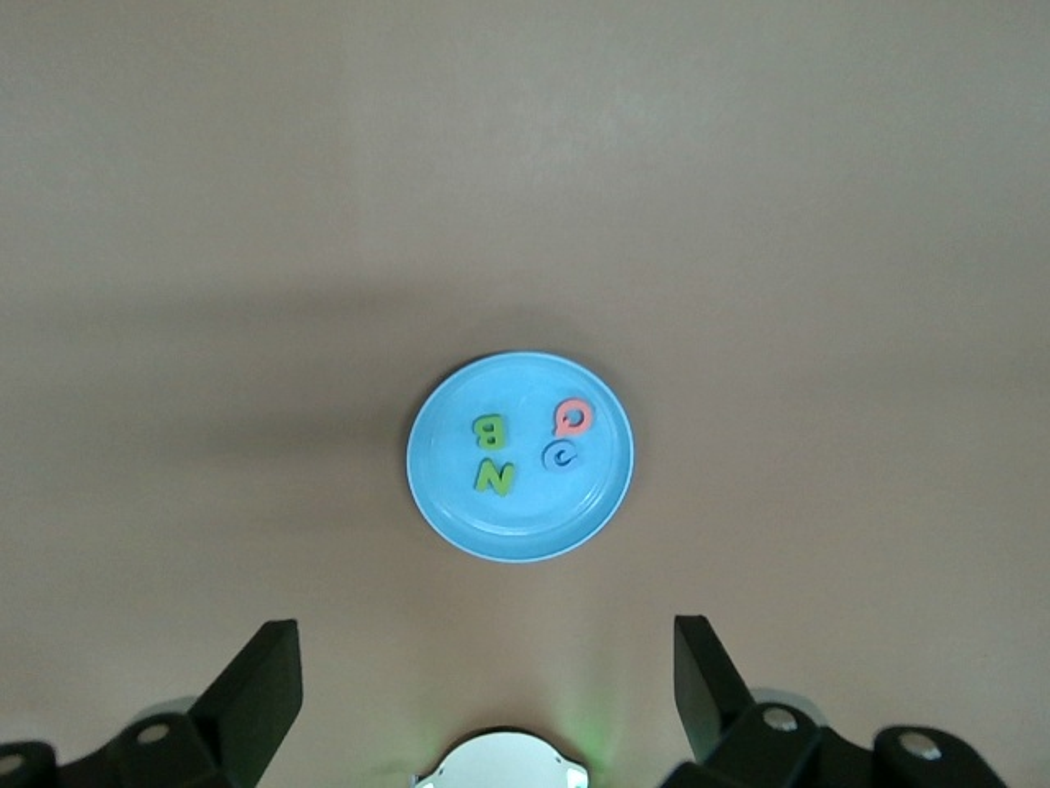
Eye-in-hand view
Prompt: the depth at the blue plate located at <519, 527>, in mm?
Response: 592 millimeters

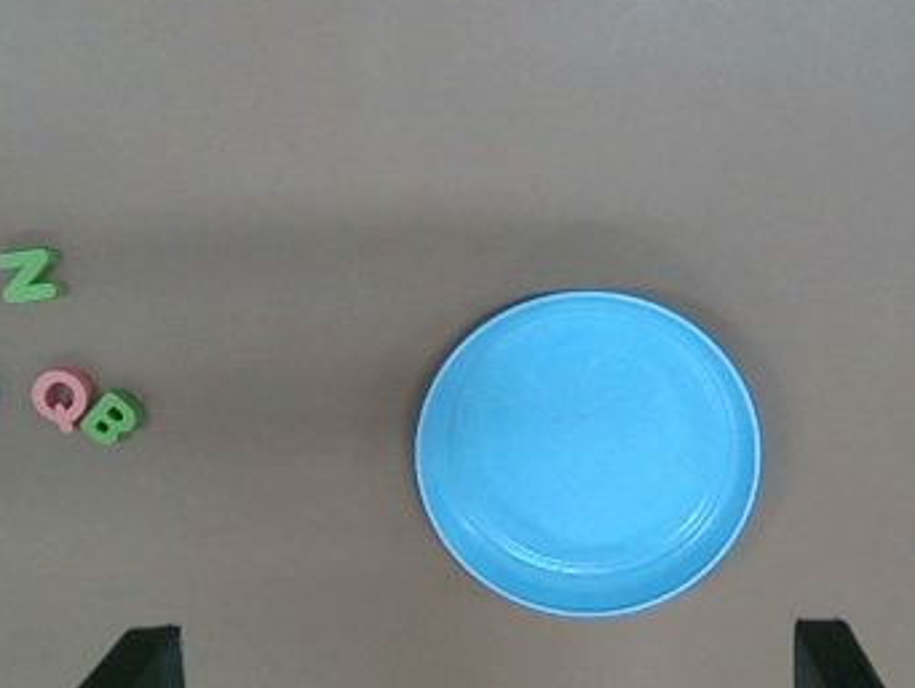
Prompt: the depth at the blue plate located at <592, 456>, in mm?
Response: 616 millimeters

